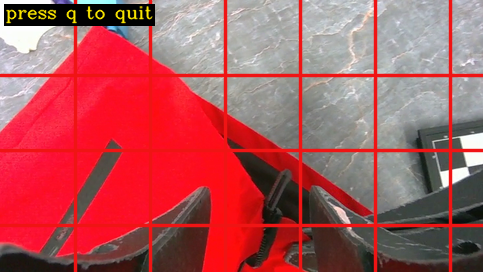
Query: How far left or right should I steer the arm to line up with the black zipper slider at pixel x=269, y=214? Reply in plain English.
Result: Something like 0.005 meters right.
